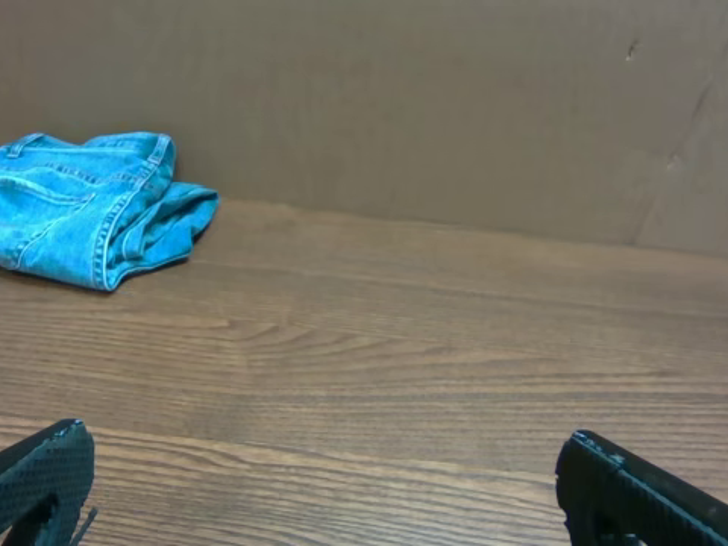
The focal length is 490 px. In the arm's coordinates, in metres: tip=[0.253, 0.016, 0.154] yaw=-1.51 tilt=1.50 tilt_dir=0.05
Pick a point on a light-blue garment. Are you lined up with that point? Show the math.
Light-blue garment: at (73, 213)
Where the gripper would land if lowered vertically: below the picture
Error right in the picture ≈ -0.217 m
Error up in the picture ≈ 0.344 m
Picture right, in the arm's axes = (cos(yaw), sin(yaw)) = (cos(-1.51), sin(-1.51)) = (0.061, -0.998)
Picture up, in the arm's axes = (-sin(yaw), cos(yaw)) = (0.998, 0.061)
Move = error right × picture right + error up × picture up = -0.217 × (0.061, -0.998) + 0.344 × (0.998, 0.061) = (0.330, 0.238) m
Goal = tip + move = (0.253, 0.016) + (0.330, 0.238) = (0.583, 0.254) m
Distance to move = √(0.330² + 0.238²) = 0.407 m
Lined up (within 0.02 m)? 0.407 ≥ 0.02, so no
